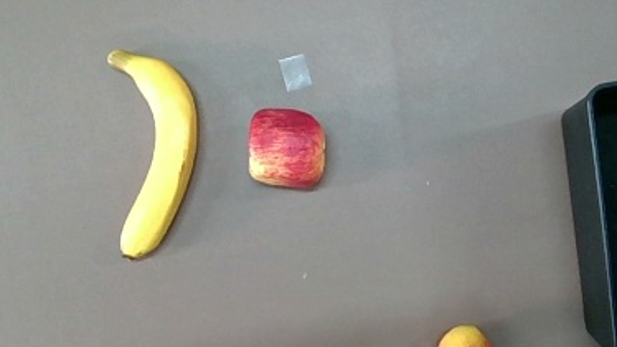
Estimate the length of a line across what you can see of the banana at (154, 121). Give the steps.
Physical span ≈ 16.6 cm
Endpoints: (150, 56), (162, 239)
Span in pixels = √((162 - 150)² + (239 - 56)²) = 183 px
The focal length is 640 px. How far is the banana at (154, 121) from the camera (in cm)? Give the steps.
Depth = focal length × physical span / span in pixels = 640 × 16.6 / 183 = 58.1 cm
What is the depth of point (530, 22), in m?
0.587
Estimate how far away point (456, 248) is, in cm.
61.7
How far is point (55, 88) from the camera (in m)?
0.600
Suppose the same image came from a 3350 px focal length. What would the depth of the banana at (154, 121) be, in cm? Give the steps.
Depth = focal length × physical span / span in pixels = 3350 × 16.6 / 183 = 303.9 cm
